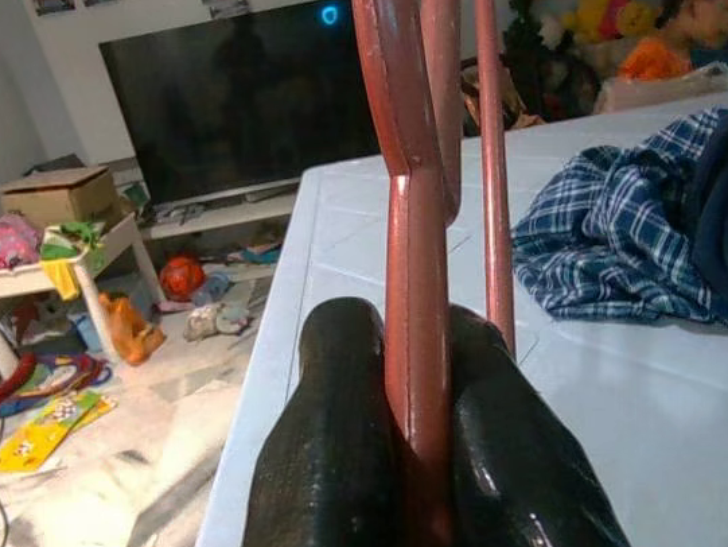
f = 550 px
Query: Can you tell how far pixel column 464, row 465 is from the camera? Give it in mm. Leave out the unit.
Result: 62
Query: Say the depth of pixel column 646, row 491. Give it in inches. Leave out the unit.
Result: 7.8
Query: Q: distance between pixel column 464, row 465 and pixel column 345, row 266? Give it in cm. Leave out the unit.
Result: 39.2
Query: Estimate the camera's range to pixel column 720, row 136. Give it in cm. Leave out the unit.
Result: 26.7
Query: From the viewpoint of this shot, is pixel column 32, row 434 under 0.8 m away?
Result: No.
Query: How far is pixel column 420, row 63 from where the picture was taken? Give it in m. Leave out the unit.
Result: 0.080
